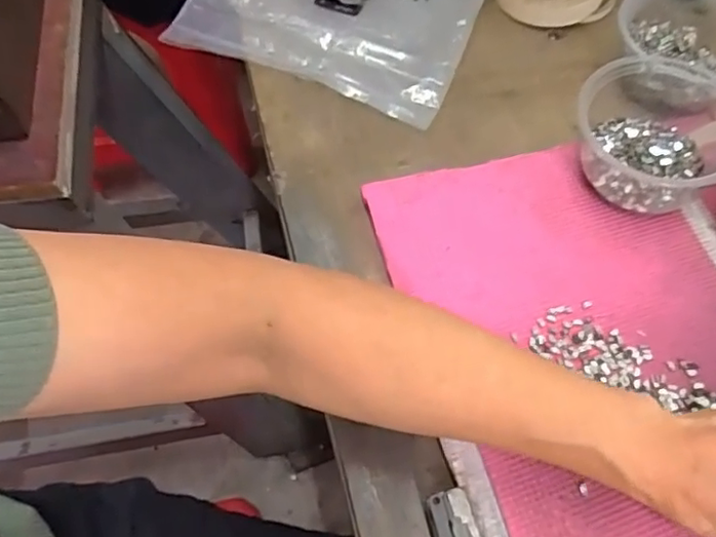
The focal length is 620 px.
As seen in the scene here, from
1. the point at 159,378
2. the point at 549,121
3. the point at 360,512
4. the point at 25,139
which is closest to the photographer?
the point at 159,378

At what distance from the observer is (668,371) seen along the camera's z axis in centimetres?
37.5

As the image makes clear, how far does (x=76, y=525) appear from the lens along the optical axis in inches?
19.82

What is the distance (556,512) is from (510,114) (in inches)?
11.89

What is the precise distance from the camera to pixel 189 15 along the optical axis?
1.774 ft

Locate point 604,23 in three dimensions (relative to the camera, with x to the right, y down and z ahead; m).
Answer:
(0.218, -0.216, 0.529)

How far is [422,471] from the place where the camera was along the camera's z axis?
0.37m

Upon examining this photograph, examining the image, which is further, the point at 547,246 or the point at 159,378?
the point at 547,246

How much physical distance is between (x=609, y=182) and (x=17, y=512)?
470mm

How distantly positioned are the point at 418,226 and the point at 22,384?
0.871ft

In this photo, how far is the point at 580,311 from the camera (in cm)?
39.5

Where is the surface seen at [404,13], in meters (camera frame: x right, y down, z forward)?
(0.042, -0.222, 0.539)

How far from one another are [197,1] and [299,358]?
0.38m

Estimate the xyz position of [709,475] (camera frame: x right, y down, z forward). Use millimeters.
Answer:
(174, 102, 293)

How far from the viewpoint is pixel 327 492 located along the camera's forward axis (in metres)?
1.00

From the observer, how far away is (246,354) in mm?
294

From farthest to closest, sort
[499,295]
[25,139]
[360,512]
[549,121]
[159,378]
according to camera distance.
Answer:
[25,139] → [549,121] → [499,295] → [360,512] → [159,378]

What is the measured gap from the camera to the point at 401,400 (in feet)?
0.99

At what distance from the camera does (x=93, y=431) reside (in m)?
0.91

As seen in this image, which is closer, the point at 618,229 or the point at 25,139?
the point at 618,229

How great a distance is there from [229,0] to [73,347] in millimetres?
394

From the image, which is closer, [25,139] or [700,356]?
[700,356]

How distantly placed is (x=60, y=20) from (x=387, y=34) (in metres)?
0.30
